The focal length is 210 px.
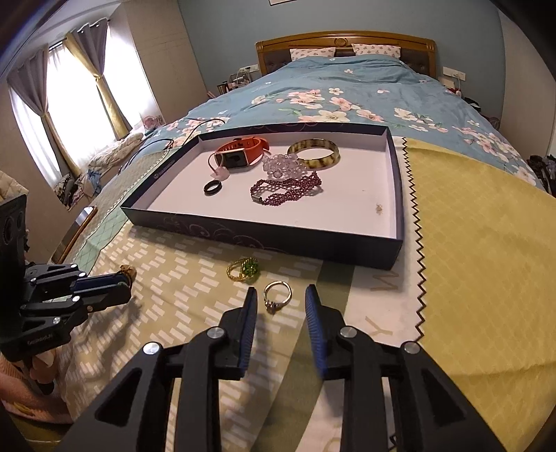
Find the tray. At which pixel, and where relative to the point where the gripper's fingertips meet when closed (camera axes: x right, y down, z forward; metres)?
(264, 240), offset (-0.012, -0.037, 0.026)

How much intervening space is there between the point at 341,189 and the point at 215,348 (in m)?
0.17

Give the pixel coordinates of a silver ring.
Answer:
(277, 296)

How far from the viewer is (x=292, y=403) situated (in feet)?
0.30

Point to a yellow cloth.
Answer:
(487, 243)

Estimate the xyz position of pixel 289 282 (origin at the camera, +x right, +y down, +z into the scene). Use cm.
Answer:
(0.7, 2.9, 14.4)

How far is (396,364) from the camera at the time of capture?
5.9 cm

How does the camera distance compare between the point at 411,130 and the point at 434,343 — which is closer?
the point at 434,343

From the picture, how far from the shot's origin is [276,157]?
0.762 ft

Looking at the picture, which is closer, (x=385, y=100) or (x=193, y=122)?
(x=385, y=100)

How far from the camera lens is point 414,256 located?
0.13 m

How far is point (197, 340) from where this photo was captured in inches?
2.85

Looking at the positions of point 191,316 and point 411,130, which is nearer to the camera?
point 191,316

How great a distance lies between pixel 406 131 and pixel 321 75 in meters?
0.89

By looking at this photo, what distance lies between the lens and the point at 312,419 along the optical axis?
8.4 centimetres

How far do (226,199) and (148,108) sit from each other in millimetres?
2686

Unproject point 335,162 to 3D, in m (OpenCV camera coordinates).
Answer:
(0.064, -0.090, 0.227)

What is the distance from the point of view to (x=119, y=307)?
15.6cm

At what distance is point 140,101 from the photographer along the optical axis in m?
1.76

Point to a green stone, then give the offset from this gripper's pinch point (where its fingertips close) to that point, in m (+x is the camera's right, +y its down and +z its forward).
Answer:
(245,268), offset (-0.025, -0.017, 0.020)

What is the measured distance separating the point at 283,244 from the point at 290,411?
109mm
